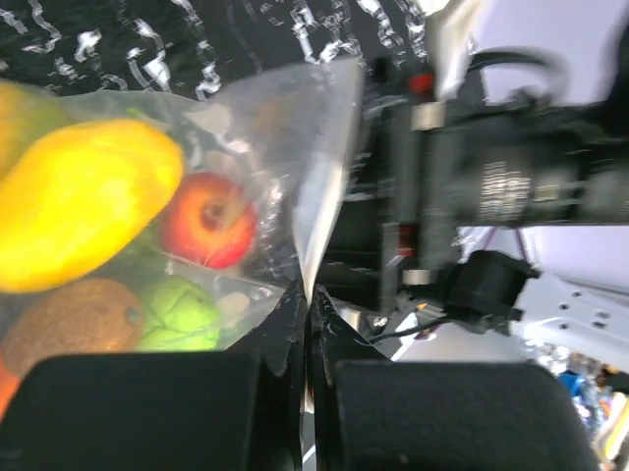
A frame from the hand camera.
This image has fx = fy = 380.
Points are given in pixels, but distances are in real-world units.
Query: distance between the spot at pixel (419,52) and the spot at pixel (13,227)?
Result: 45.0cm
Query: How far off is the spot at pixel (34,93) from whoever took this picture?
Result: 25.2cm
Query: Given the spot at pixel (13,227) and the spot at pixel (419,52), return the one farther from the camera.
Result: The spot at pixel (419,52)
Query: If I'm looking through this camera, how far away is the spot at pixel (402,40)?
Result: 44.4cm
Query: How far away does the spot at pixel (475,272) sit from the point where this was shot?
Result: 41.4cm
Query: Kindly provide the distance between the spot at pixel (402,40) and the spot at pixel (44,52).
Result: 35.7cm
